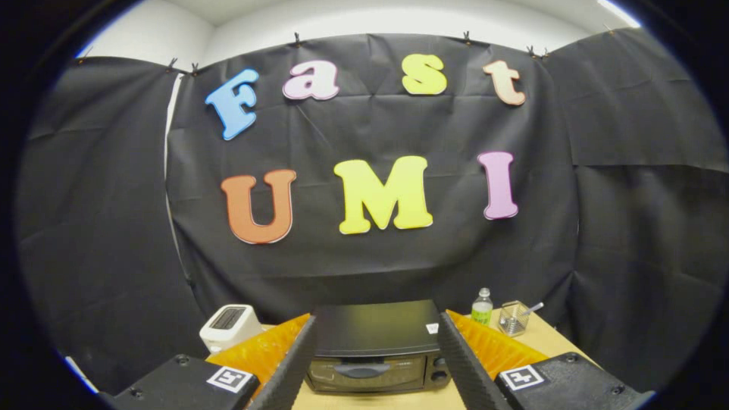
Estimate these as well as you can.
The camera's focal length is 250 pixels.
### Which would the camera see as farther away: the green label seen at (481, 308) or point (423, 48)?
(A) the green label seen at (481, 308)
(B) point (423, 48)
(B)

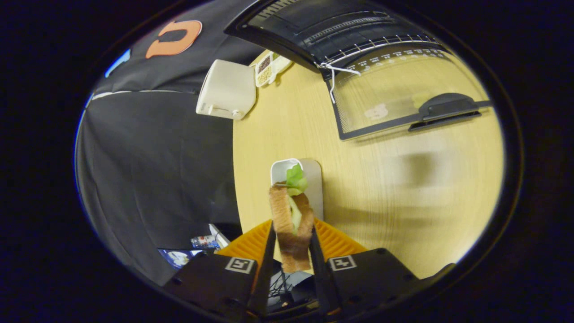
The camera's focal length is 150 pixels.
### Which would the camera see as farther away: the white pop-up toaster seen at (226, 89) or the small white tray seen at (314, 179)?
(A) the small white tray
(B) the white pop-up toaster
(B)

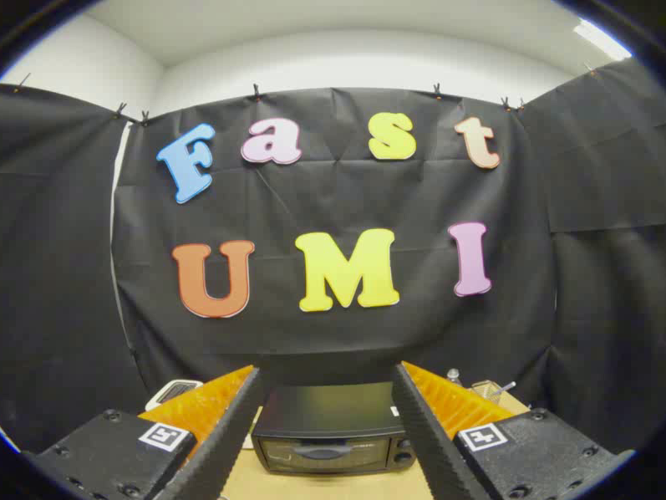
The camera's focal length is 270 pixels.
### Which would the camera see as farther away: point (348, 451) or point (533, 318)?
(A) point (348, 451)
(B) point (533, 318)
(B)

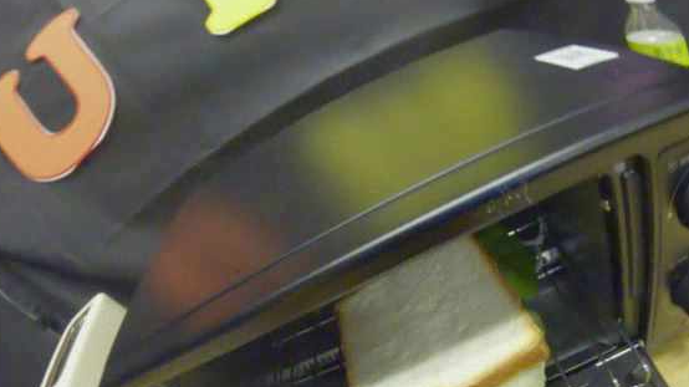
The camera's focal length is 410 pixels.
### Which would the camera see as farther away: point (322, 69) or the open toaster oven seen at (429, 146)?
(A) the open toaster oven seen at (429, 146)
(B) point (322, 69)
(B)

